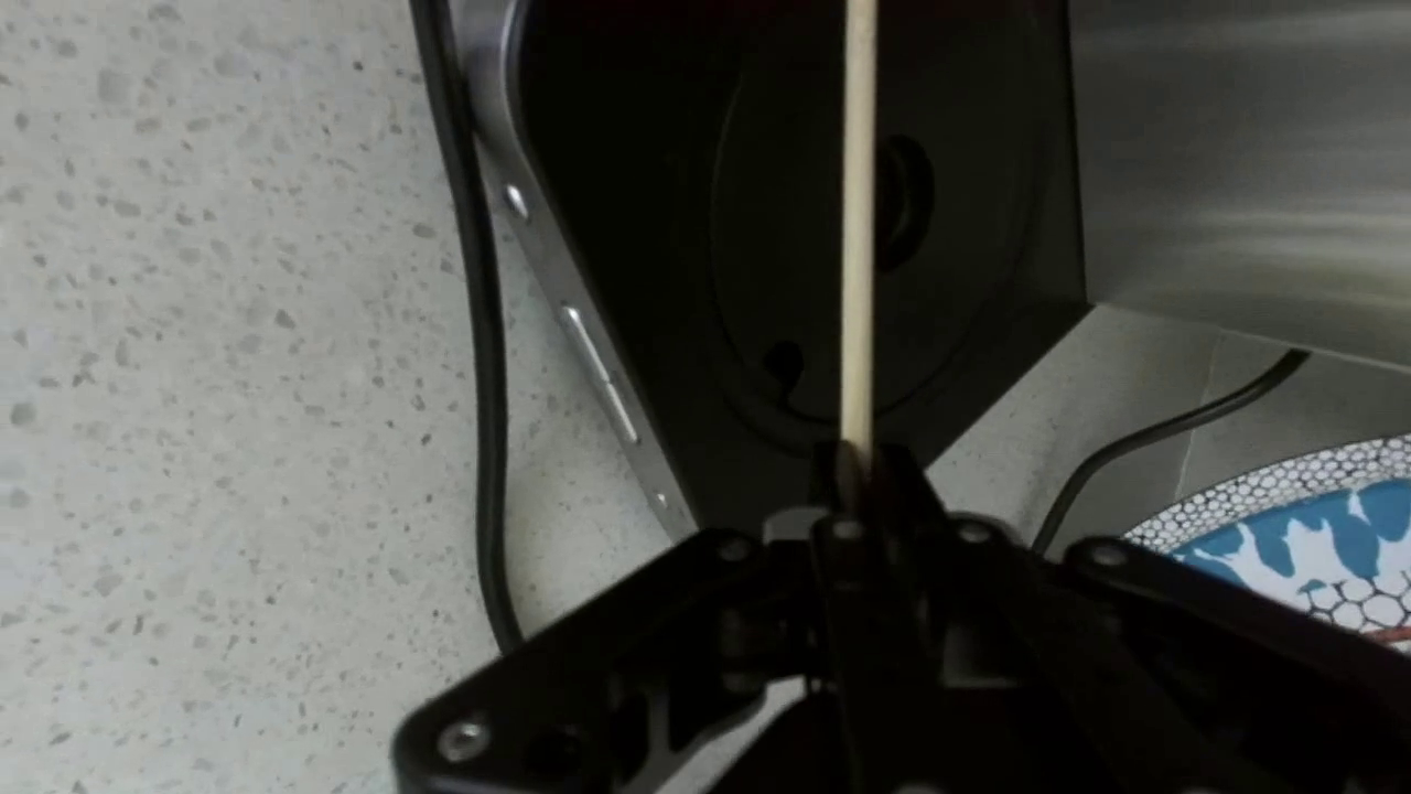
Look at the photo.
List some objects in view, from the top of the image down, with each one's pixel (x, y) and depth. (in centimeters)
- black power cord: [445, 83]; 14.9 cm
- black power cord: [1291, 361]; 31.9 cm
- blue patterned plate: [1325, 534]; 33.5 cm

